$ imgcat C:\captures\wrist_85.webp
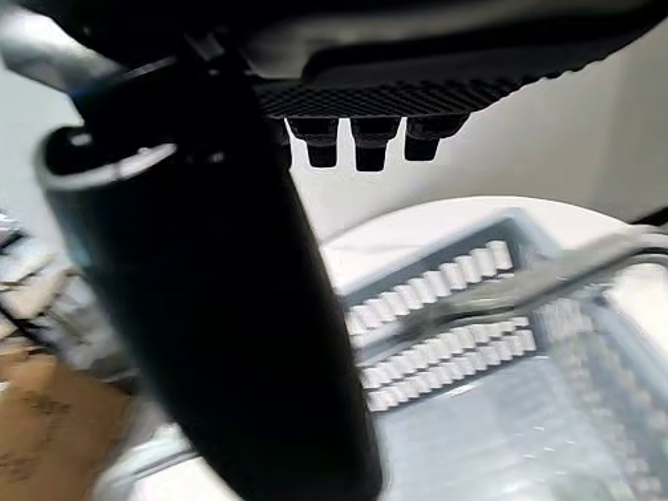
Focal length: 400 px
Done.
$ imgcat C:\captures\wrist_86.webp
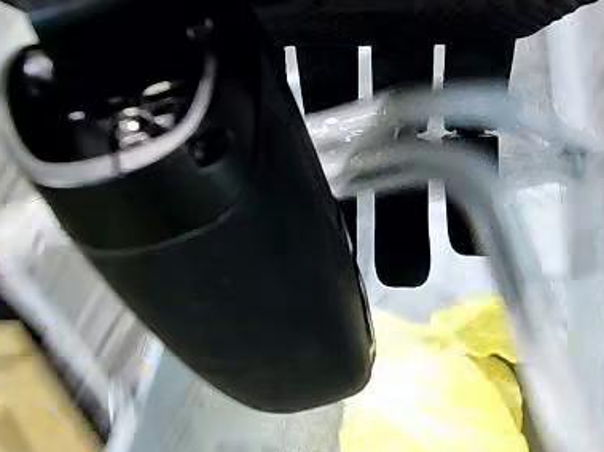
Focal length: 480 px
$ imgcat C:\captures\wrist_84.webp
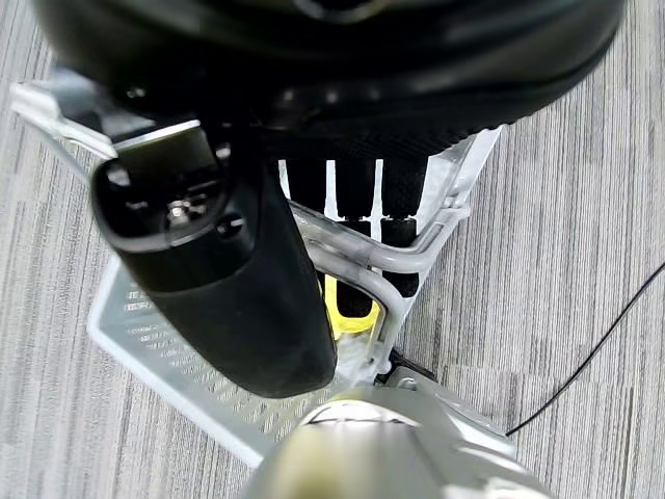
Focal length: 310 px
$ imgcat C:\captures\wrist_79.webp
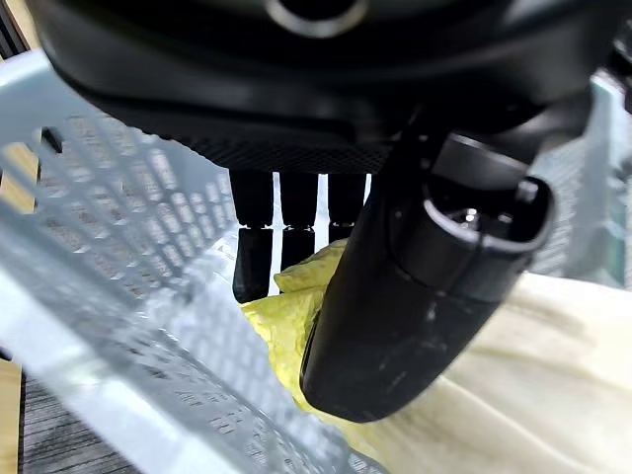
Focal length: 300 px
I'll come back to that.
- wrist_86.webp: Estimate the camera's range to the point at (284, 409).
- 9.9 centimeters
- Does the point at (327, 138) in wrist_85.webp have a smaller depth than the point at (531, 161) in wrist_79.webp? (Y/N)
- N
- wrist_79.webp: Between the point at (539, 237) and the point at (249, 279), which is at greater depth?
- the point at (249, 279)
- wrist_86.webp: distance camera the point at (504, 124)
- 10.4 centimeters
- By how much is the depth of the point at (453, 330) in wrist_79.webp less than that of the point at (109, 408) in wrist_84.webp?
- 62.1 centimeters
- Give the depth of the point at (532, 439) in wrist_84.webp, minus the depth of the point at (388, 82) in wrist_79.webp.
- 51.3 centimeters
